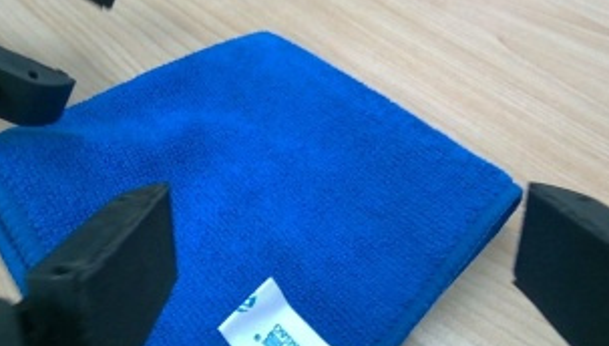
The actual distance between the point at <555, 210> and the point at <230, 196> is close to 0.112 meters.
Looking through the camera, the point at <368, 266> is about 0.143 meters away.
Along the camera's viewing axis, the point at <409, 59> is 0.236 meters out.
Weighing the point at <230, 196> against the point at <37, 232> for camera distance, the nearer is the point at <37, 232>.
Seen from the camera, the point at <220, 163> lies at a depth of 0.175 meters.
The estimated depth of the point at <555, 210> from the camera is 0.085 meters.
